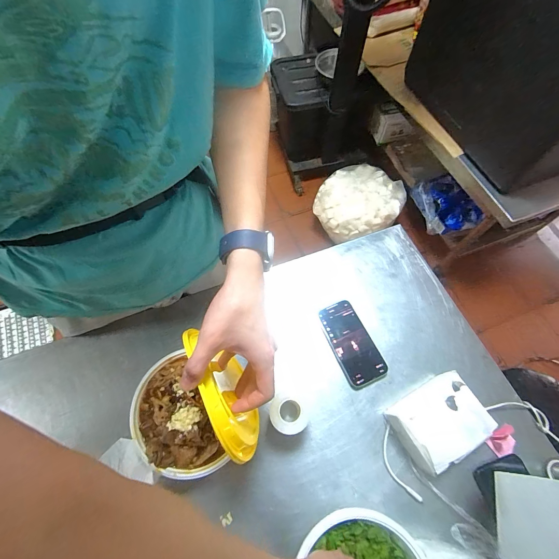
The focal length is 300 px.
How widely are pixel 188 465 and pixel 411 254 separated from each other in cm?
54.0

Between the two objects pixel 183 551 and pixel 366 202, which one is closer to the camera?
pixel 183 551

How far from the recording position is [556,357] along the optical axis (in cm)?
141.1

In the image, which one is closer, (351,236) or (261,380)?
(261,380)

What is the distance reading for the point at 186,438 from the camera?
0.408m

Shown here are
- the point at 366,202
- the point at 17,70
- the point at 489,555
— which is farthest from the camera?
the point at 366,202

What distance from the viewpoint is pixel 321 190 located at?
1449 mm

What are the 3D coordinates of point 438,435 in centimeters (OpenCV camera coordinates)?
(21.9, 21.4, 41.1)

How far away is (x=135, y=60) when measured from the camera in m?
0.221

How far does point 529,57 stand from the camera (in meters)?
0.841

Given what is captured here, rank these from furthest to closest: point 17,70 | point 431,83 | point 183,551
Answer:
point 431,83 → point 183,551 → point 17,70

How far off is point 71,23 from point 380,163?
1.657m

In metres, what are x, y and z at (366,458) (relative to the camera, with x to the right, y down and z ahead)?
(0.134, 0.273, 0.457)

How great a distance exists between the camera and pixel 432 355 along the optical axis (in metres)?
0.518

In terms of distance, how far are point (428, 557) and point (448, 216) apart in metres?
1.308

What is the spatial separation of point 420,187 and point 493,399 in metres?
1.147

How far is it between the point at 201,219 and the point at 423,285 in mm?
434

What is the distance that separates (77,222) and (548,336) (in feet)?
6.380

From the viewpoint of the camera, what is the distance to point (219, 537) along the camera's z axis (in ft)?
0.834

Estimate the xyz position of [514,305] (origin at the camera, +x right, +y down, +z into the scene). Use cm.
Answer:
(125.0, 13.7, 159.0)

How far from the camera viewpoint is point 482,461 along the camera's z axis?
1.514 feet

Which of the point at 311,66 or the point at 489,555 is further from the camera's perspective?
the point at 311,66

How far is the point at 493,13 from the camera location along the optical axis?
0.879 metres
